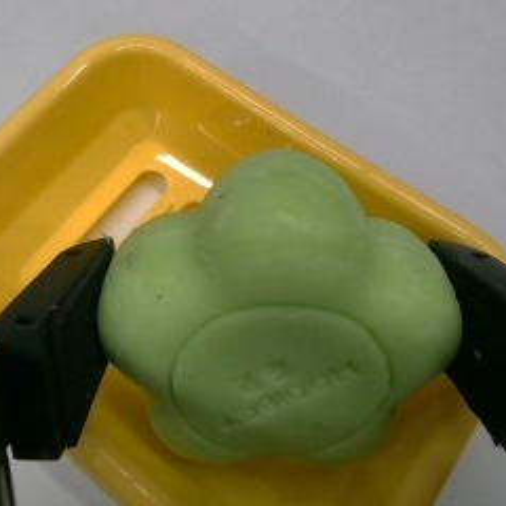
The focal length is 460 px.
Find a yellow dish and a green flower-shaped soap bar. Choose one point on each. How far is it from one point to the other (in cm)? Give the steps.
Yellow dish: pixel (142, 121), depth ≈ 14.1 cm
Green flower-shaped soap bar: pixel (281, 310), depth ≈ 6.6 cm
Gap across the image ≈ 5.9 cm
Depth gap = 14.1 − 6.6 = 7.5 cm
Distance = √(gap across the image² + depth gap²) = √(5.9² + 7.5²) = 9.5 cm
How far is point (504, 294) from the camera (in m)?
0.072
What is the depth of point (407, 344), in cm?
6.9
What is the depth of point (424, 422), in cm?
9.0
